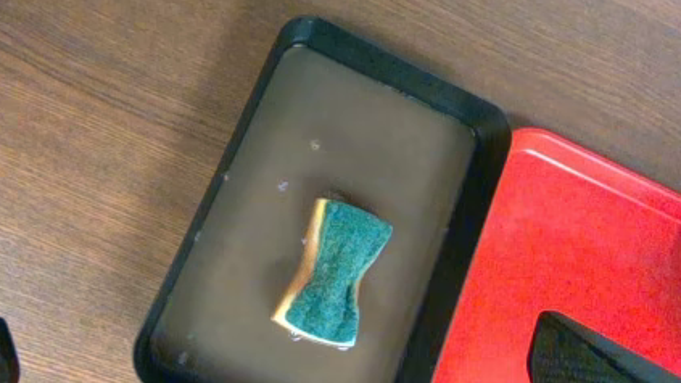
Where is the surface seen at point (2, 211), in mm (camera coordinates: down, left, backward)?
(14, 226, -326)

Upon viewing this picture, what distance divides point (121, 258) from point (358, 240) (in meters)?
0.16

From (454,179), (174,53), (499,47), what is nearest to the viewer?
(174,53)

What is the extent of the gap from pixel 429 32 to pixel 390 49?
3.9 cm

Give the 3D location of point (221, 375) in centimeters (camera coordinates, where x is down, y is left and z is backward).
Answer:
(12.5, 8.2, -35.5)

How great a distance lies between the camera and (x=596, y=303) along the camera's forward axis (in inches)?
17.62

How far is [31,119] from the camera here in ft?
1.11

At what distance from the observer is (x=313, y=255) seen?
37.2 centimetres

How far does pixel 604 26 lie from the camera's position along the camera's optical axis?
1.618ft

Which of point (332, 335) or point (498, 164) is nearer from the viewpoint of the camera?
point (332, 335)

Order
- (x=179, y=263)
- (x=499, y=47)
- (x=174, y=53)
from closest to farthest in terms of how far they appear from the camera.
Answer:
1. (x=179, y=263)
2. (x=174, y=53)
3. (x=499, y=47)

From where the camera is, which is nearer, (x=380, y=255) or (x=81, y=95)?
(x=81, y=95)

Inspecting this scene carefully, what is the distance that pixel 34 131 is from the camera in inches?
13.26

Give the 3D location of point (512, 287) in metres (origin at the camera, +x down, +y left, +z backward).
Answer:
(0.073, -0.131, -0.427)

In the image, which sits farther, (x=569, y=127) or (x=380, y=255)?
(x=569, y=127)

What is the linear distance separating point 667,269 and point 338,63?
32.4cm

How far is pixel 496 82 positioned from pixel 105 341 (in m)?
0.36

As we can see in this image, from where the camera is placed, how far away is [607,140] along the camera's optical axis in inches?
18.79

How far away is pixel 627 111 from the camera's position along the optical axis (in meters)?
0.49

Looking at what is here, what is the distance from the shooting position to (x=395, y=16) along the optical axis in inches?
16.99

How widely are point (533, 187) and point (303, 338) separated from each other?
222 millimetres

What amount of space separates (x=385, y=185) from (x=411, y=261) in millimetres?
59

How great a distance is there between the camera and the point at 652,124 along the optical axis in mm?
494
